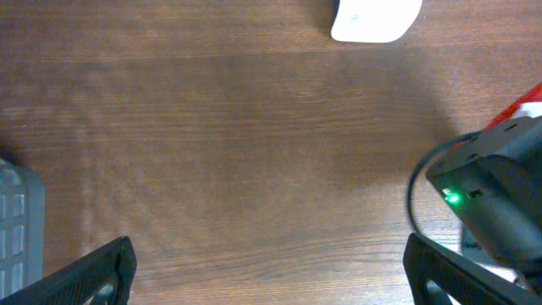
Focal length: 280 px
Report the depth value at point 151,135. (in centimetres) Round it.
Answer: Approximately 34 cm.
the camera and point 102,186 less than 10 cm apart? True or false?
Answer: false
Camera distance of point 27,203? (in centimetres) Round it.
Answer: The depth is 30 cm.
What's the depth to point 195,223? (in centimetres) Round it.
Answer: The camera is 33 cm from point 195,223.
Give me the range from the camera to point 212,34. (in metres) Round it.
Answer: Around 0.35 m.
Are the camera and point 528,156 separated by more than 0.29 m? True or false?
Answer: false
